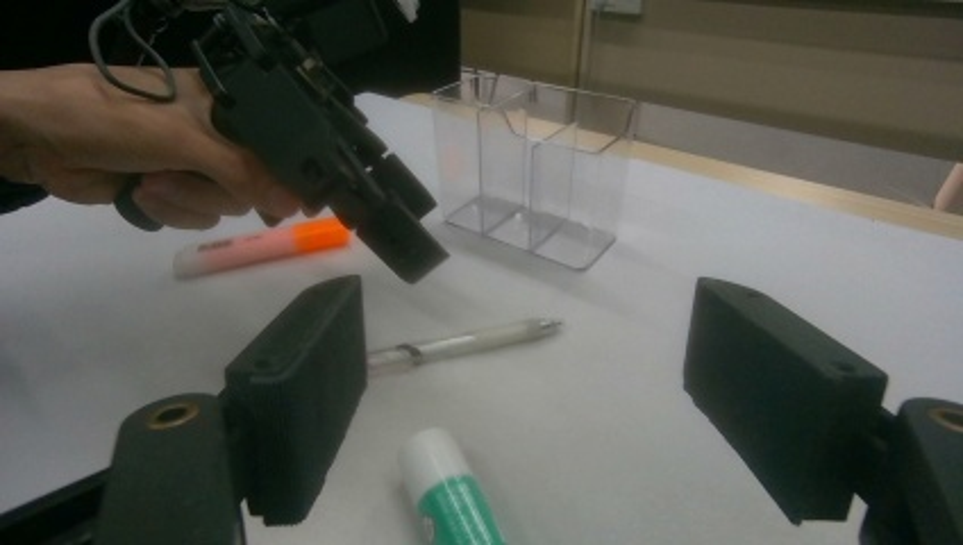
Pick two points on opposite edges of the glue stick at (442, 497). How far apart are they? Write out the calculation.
Real span ~ 2.4 cm
Edges: (417, 510), (476, 481)
Span in pixels = sqrt((476 - 417)**2 + (510 - 481)**2) = 66 px
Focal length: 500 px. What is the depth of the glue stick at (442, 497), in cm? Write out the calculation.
Depth = focal length * real span / span in pixels = 500 * 2.4 / 66 = 18.2 cm
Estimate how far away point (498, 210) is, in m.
0.354
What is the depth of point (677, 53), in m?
1.609
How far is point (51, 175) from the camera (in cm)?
21.5
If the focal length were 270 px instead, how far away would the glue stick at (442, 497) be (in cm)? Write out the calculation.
Depth = focal length * real span / span in pixels = 270 * 2.4 / 66 = 9.8 cm
